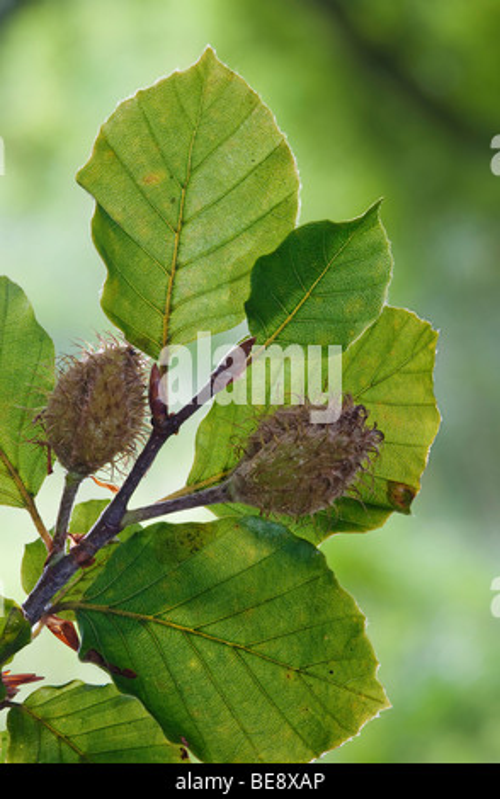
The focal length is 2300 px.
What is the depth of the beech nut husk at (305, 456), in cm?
44.9
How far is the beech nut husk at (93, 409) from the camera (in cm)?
45.3
